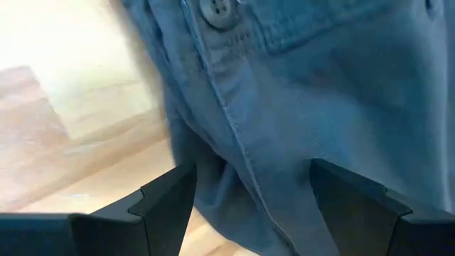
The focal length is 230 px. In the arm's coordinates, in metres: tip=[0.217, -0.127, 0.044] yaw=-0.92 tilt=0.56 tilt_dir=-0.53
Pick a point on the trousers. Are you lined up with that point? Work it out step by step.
Trousers: pixel (306, 79)
Spot straight below the gripper: (217, 155)
Error right in the image ≈ 0.035 m
Error up in the image ≈ 0.044 m
Image right, in the arm's axes = (cos(yaw), sin(yaw)) = (cos(-0.92), sin(-0.92)) = (0.606, -0.796)
Image up, in the arm's axes = (-sin(yaw), cos(yaw)) = (0.796, 0.606)
Move = error right × image right + error up × image up = 0.035 × (0.606, -0.796) + 0.044 × (0.796, 0.606) = (0.056, -0.001) m
Target = tip + move = (0.217, -0.127) + (0.056, -0.001) = (0.273, -0.128) m
Length of the move = √(0.056² + (-0.001)²) = 0.056 m
Lined up (within 0.02 m)? 0.056 ≥ 0.02, so no
